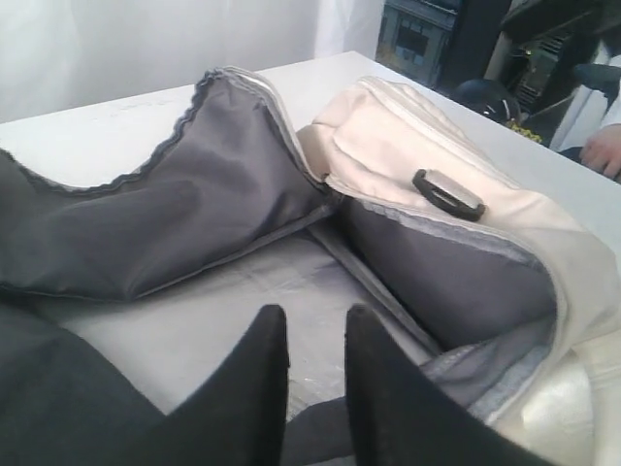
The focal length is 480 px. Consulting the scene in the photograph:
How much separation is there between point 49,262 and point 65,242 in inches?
0.73

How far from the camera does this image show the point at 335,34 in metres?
0.972

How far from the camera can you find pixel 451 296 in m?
0.346

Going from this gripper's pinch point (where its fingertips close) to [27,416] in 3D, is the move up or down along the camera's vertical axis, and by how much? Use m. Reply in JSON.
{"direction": "down", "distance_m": 0.088}

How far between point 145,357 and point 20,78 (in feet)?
1.632

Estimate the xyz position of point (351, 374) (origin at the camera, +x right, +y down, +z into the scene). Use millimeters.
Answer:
(9, 35, 102)

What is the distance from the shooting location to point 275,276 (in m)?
0.429

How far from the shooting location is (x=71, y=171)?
53.3 centimetres

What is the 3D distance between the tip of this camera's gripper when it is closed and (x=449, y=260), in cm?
23.9

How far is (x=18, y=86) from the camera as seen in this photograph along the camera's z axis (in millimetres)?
658

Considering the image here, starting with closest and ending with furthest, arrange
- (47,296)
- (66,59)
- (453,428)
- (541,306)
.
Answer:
(453,428) → (541,306) → (47,296) → (66,59)

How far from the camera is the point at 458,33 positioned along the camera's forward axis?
2.465m

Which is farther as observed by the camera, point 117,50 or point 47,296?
point 117,50

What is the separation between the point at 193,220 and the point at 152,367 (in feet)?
0.404

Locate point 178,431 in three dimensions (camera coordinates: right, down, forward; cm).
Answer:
(-1.8, 3.1, 6.7)

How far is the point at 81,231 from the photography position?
0.375 m

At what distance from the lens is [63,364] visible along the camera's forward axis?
315mm

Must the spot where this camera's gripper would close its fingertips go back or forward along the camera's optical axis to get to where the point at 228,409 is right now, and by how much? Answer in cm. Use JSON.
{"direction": "back", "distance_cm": 4.6}

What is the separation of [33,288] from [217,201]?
0.507 ft

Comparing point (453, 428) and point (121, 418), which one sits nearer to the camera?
point (453, 428)

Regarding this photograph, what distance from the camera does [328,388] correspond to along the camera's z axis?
345 mm

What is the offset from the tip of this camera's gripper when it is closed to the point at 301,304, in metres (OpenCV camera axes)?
(-0.009, 0.047, 0.284)

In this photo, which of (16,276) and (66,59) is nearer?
(16,276)

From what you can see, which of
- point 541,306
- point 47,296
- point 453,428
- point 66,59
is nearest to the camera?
point 453,428

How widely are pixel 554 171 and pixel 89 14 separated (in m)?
0.687

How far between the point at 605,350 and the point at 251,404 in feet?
0.919

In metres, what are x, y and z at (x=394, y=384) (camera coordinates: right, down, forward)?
(0.014, 0.029, 0.080)
